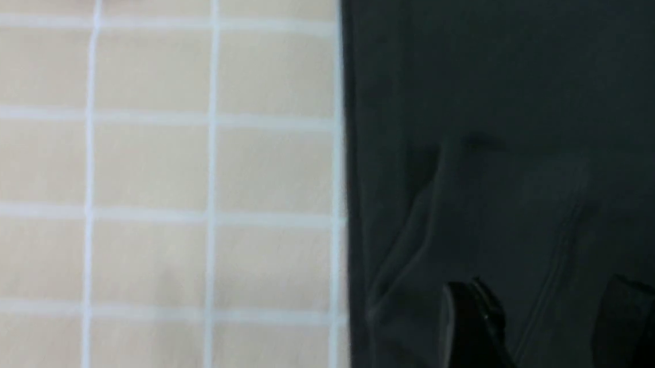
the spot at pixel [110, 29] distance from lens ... 20 cm.
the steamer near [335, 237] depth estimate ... Can't see any steamer.
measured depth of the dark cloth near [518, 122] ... 19 cm.
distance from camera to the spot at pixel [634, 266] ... 19 cm.
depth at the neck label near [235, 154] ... Neck label not found.
